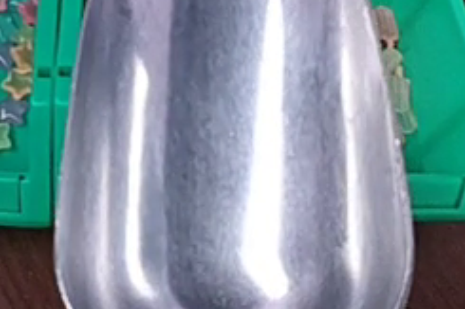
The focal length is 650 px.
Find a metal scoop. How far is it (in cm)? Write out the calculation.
Position in the image: (234, 239)
Opposite edges: (58, 224), (411, 257)
Size in the image = √((411 - 58)² + (257 - 224)²) = 355 px
True size ≈ 5.7 cm
Depth = focal length · true size / size in the image = 650 · 5.7 / 355 = 10.4 cm
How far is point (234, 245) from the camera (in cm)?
11.4
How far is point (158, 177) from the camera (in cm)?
12.1
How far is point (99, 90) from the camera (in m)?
0.118
